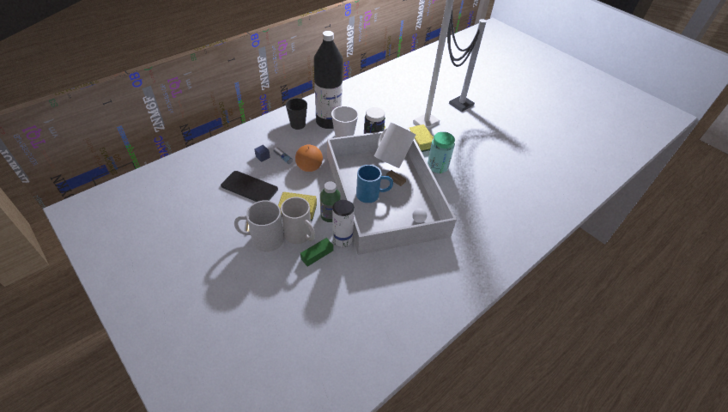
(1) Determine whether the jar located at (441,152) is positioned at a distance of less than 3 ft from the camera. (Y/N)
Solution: N
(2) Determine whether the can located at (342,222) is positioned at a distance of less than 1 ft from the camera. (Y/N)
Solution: N
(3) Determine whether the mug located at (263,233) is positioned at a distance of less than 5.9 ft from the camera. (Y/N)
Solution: Y
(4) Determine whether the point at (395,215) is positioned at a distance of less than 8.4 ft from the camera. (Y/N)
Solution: Y
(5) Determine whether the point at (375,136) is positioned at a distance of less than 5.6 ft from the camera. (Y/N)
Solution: Y
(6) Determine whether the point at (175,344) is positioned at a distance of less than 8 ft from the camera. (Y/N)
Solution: Y
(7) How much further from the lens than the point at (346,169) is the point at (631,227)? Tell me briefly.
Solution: Approximately 3.1 ft.
